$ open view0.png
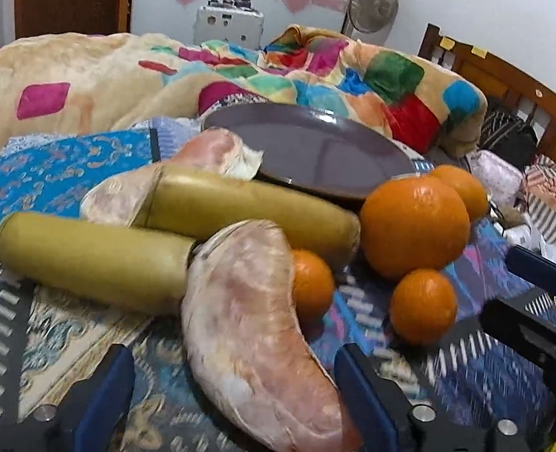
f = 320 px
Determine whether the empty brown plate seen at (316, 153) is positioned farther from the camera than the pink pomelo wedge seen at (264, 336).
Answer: Yep.
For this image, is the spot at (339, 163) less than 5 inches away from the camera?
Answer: Nope.
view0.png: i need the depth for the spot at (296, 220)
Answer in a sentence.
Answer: The photo places the spot at (296, 220) at a depth of 5.8 inches.
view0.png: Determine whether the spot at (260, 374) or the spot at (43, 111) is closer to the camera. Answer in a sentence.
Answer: Comparing the spot at (260, 374) and the spot at (43, 111), the smaller distance from the camera belongs to the spot at (260, 374).
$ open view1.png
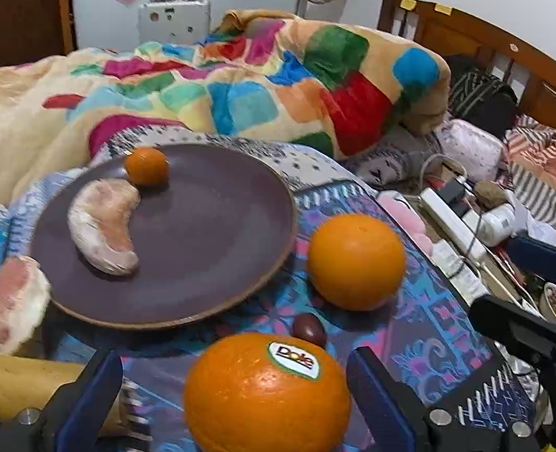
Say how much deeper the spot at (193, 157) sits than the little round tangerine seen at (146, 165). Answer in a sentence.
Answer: Along the optical axis, the spot at (193, 157) is offset behind the little round tangerine seen at (146, 165) by 1.6 inches.
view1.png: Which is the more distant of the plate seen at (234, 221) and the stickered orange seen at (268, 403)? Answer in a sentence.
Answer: From the camera's viewpoint, the farther of the plate seen at (234, 221) and the stickered orange seen at (268, 403) is the plate.
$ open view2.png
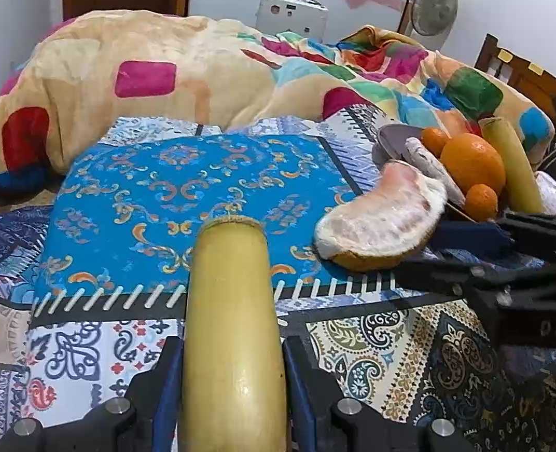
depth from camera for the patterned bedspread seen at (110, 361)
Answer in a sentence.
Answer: The distance from the camera to the patterned bedspread seen at (110, 361) is 4.2 inches.
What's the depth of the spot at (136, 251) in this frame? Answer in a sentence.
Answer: In camera coordinates, the spot at (136, 251) has a depth of 6.1 inches.
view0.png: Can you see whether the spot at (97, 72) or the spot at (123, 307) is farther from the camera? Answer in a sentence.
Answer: From the camera's viewpoint, the farther of the spot at (97, 72) and the spot at (123, 307) is the spot at (97, 72).
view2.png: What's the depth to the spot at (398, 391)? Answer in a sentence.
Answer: The camera is separated from the spot at (398, 391) by 4.9 inches.
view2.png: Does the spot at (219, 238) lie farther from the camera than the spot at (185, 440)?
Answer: Yep.
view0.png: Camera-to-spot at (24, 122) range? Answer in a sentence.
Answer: In camera coordinates, the spot at (24, 122) has a depth of 14.2 inches.
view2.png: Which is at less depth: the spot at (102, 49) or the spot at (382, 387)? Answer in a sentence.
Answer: Of the two, the spot at (102, 49) and the spot at (382, 387), the one nearest the camera is the spot at (382, 387).
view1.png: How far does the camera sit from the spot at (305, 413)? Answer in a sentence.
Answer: From where the picture was taken, the spot at (305, 413) is about 3.5 inches away.
